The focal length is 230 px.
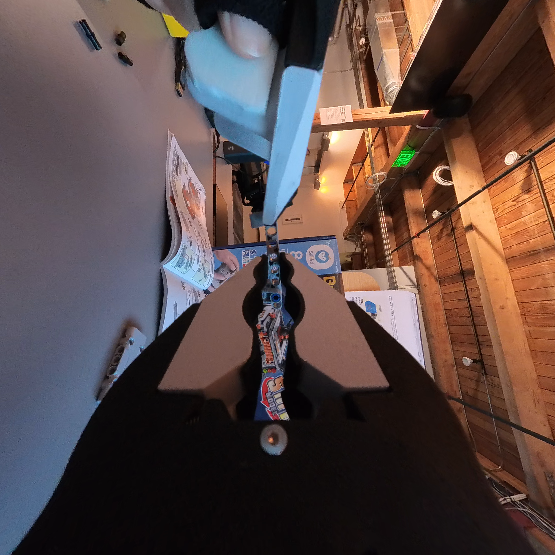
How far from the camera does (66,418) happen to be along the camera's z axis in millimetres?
138

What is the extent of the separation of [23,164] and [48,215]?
2.7 centimetres

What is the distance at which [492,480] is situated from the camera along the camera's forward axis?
2756mm

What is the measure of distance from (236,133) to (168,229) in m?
0.17

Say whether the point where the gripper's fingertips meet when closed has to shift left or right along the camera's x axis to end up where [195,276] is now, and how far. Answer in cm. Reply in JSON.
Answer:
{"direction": "left", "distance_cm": 11.1}

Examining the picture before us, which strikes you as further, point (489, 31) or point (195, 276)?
point (489, 31)

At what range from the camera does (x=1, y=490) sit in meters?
0.11

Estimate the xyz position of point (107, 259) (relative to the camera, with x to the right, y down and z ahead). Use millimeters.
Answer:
(-131, -14, 179)

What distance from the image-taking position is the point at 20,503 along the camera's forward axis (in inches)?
4.44

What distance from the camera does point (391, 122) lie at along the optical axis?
3274mm

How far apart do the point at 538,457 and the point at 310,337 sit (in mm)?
3921

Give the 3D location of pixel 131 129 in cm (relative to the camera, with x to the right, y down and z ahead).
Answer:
(-13.9, -14.1, 22.2)

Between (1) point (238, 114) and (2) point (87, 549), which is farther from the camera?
(1) point (238, 114)

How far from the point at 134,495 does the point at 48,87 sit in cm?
21.8

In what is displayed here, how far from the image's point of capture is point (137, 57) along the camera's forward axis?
0.789 ft

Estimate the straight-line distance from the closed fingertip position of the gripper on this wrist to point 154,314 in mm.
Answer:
157

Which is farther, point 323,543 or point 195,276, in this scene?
point 195,276

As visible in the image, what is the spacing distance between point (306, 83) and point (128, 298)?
0.655 feet

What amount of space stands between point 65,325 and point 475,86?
436.3cm

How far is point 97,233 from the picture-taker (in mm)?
172

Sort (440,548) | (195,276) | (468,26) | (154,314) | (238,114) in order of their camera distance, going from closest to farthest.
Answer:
(440,548)
(238,114)
(154,314)
(195,276)
(468,26)

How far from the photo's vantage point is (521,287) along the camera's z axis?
2.62 metres

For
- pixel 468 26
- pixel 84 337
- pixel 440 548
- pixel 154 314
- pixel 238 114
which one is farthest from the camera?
pixel 468 26

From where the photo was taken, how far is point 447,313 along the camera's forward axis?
384.0cm

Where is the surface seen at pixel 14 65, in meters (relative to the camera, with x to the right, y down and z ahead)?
(-0.141, -0.113, 0.125)

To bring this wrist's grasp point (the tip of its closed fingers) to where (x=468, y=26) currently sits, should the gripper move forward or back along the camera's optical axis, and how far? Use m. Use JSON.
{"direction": "forward", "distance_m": 2.049}

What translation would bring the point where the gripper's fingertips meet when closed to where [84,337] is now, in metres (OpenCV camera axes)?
(-0.127, 0.053, 0.001)
